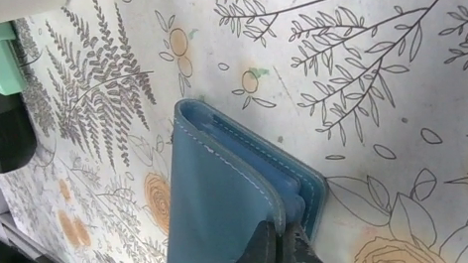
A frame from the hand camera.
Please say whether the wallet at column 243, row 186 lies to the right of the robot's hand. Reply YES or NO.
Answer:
NO
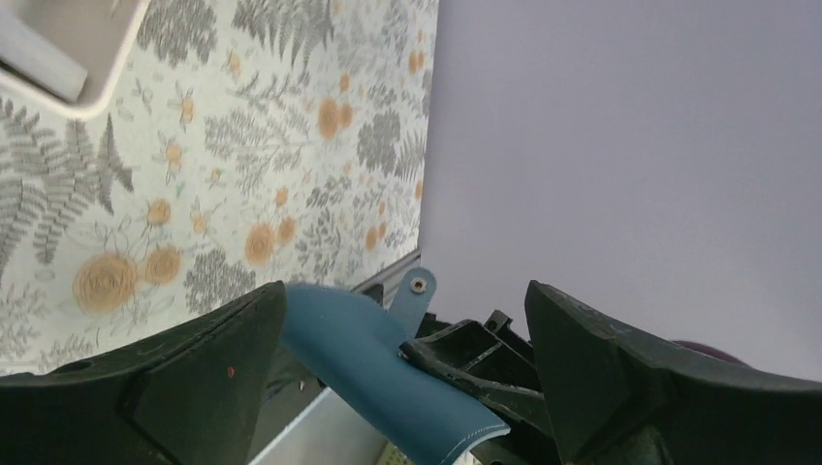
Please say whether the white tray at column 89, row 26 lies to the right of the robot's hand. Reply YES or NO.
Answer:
NO
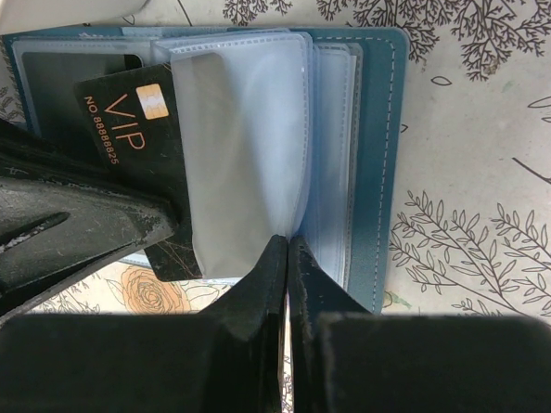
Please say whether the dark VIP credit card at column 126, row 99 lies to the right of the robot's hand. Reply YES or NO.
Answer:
NO
